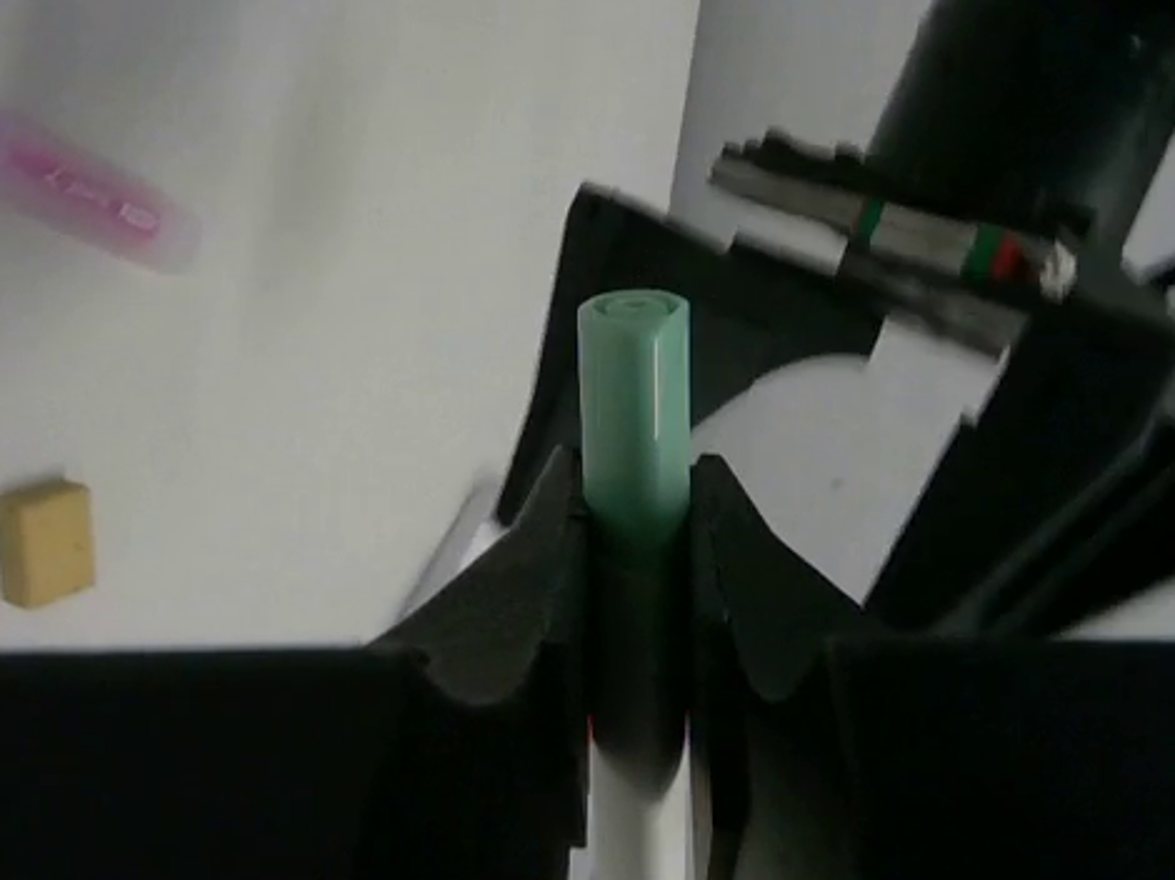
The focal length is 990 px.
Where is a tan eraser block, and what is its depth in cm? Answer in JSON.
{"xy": [43, 521], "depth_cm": 28.4}
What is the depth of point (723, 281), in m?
0.230
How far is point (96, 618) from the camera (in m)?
0.316
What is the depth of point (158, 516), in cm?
33.4
